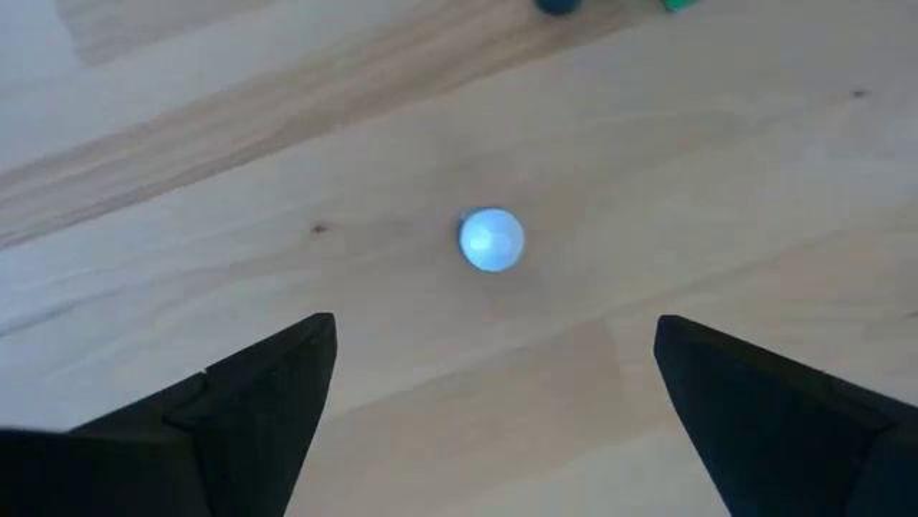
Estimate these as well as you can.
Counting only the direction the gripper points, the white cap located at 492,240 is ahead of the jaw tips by 22 mm.
